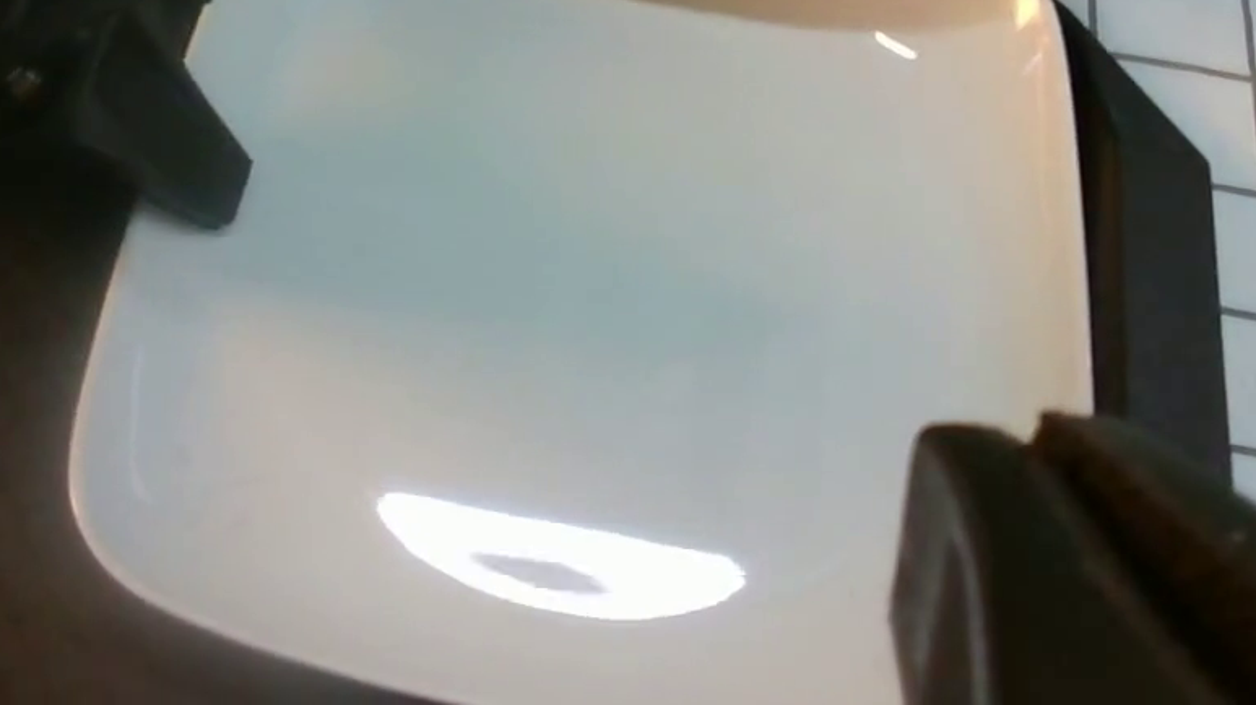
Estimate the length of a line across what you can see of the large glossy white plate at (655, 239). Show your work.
True span ≈ 24.2 cm
Opposite edges: (134, 225), (1089, 378)
Span in pixels = sqrt((1089 - 134)^2 + (378 - 225)^2) = 967 px
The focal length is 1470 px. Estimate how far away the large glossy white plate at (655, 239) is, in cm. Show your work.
Distance = focal length * true span / span in pixels = 1470 * 24.2 / 967 = 36.8 cm
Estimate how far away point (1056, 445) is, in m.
0.104
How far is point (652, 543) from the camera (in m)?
0.350
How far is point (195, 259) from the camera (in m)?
0.381
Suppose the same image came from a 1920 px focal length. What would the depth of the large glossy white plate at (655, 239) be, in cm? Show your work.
Distance = focal length * true span / span in pixels = 1920 * 24.2 / 967 = 48.0 cm
